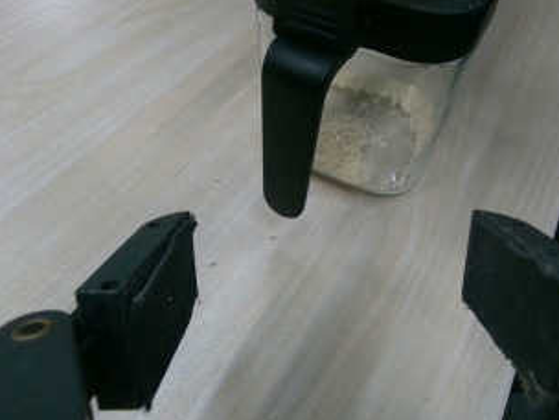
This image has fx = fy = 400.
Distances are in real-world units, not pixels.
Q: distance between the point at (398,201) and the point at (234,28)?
Estimated: 0.153 m.
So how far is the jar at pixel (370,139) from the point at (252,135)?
It's about 0.067 m.
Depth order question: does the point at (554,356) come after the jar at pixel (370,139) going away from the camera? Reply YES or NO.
NO.
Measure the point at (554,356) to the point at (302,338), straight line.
0.081 m
